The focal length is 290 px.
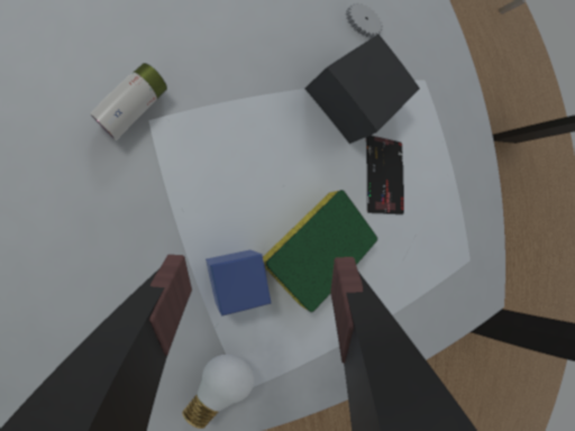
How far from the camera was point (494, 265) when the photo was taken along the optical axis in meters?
0.397

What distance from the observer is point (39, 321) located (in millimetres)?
183

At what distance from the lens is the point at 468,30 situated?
5.284ft

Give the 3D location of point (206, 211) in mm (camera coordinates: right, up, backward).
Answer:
(-69, 3, -242)

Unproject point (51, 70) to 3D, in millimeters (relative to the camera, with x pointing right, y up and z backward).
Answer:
(-222, 137, -188)

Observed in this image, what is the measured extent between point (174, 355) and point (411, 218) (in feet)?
0.952

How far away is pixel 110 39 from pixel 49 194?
15.5 centimetres

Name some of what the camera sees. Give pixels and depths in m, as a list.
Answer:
- box [363,89]: 0.245 m
- gear [364,20]: 0.302 m
- cube [238,282]: 0.210 m
- sponge [319,248]: 0.251 m
- bulb [219,388]: 0.199 m
- card [384,176]: 0.308 m

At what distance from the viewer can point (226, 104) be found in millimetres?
249

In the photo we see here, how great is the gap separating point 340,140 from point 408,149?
0.096m

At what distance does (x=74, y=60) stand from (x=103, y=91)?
5.2 cm

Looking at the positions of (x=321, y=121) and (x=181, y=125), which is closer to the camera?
(x=181, y=125)

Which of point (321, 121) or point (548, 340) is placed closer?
point (321, 121)

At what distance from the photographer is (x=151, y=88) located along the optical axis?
200 millimetres

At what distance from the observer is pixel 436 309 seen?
0.341m

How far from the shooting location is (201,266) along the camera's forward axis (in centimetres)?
23.9

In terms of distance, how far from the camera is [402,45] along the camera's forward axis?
0.335 metres

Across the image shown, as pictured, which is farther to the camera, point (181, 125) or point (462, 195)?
point (462, 195)
